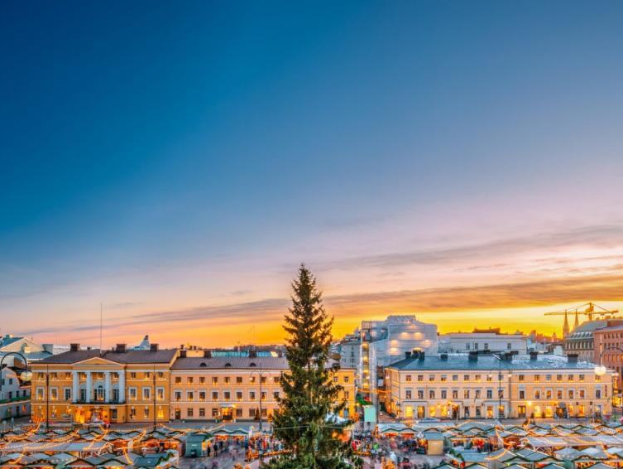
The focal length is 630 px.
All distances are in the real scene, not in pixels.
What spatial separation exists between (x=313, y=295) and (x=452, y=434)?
3346cm

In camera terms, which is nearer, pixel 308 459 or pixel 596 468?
pixel 308 459

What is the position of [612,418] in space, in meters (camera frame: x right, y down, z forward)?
(37.92, 23.22, 79.29)

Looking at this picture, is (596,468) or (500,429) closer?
(596,468)

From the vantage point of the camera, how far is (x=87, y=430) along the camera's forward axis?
201 feet

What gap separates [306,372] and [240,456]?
97.7ft

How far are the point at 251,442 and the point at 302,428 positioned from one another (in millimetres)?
33746

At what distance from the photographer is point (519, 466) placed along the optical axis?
39774mm

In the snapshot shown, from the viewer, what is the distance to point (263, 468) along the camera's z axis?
98.7ft

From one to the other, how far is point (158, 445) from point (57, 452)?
10.7 metres

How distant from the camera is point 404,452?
57.0m

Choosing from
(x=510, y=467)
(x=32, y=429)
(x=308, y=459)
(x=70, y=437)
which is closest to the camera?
(x=308, y=459)

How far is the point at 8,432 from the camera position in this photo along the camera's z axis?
59525 mm

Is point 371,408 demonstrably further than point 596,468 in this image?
Yes

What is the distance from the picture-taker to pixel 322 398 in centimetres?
3135

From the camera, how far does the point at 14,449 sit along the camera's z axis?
156 feet

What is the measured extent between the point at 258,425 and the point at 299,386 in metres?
48.8

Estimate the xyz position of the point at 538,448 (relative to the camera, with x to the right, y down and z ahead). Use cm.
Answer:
(1902, 1804, 5253)

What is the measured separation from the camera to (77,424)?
77.9 m

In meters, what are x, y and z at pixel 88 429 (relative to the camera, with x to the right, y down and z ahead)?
(-23.98, 20.99, 65.73)

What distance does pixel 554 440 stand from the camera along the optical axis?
52.9m

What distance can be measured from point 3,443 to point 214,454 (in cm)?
1835

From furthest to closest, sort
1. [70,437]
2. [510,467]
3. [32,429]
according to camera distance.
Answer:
[32,429] → [70,437] → [510,467]
